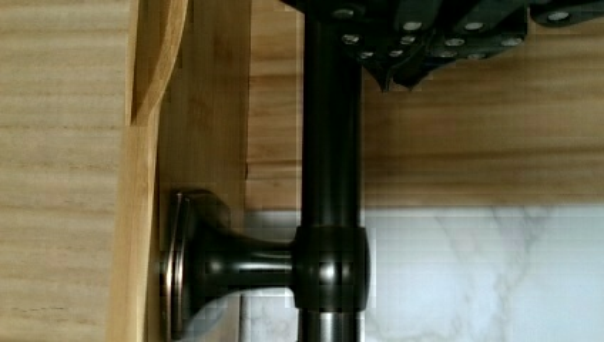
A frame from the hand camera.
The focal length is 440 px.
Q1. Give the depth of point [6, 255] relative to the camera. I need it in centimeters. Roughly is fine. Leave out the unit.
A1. 23

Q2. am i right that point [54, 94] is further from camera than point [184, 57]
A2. yes

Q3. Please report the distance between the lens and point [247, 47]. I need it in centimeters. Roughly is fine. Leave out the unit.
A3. 22

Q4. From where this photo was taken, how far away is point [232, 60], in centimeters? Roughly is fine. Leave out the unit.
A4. 20

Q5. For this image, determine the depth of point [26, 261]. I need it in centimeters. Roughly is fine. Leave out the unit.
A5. 23

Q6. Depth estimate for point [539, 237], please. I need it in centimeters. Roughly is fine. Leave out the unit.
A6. 21

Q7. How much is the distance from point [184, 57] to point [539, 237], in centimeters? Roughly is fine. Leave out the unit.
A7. 17

